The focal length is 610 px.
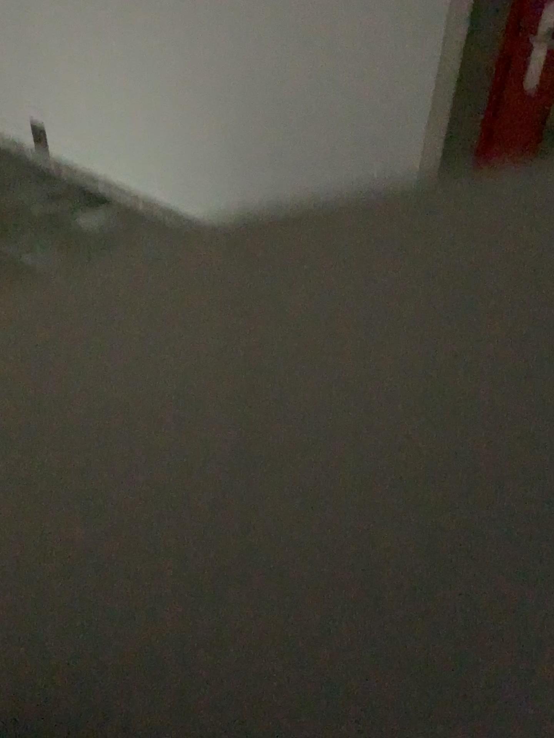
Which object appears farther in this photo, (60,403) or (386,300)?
(386,300)

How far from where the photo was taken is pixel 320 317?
7.68 feet

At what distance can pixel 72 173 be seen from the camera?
3240 mm

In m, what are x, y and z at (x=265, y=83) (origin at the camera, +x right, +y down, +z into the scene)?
(-0.04, -1.00, 2.19)

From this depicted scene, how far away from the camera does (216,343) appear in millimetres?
2207

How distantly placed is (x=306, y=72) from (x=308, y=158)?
0.96 ft

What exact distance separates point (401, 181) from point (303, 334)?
2.09 ft

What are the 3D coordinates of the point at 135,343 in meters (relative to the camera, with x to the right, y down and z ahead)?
(-0.50, -0.06, 2.19)

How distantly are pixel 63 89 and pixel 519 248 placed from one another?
2307mm

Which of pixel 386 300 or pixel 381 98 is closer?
pixel 381 98

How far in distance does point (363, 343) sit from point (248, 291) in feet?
1.75

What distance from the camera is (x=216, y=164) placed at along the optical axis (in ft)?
8.43

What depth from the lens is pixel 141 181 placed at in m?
2.95

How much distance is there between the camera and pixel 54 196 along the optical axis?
3066mm

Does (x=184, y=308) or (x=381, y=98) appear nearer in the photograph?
(x=381, y=98)

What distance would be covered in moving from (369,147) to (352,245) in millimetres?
382

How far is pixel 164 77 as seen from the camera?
2510 millimetres

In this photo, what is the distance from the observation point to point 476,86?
1.83 metres

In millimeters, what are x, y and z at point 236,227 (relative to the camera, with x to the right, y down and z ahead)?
(-172, -585, 2670)

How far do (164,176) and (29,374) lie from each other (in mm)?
1232

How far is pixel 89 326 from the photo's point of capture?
7.40ft
